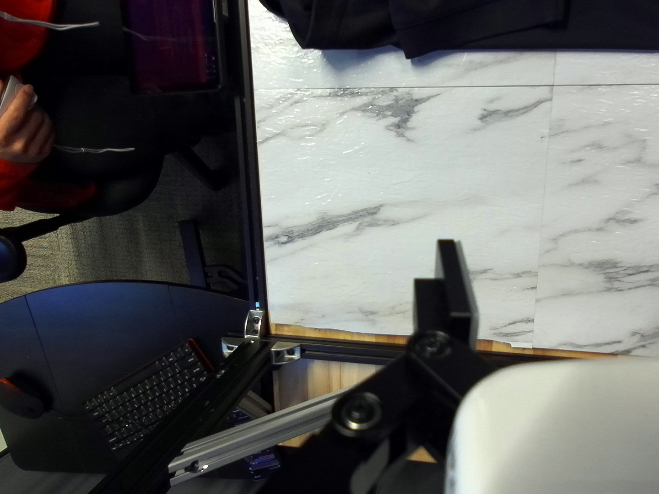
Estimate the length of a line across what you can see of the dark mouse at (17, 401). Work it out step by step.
True size ≈ 6.8 cm
Endpoints: (11, 412), (30, 382)
Size in pixels = √((30 - 11)² + (412 - 382)²) = 36 px
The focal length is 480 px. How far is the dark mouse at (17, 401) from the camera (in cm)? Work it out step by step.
Depth = focal length · true size / size in pixels = 480 · 6.8 / 36 = 90.7 cm
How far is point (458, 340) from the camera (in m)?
0.11
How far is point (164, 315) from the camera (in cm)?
83.1
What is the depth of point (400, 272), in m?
0.54
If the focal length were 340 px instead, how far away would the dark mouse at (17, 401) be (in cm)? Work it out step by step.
Depth = focal length · true size / size in pixels = 340 · 6.8 / 36 = 64.2 cm
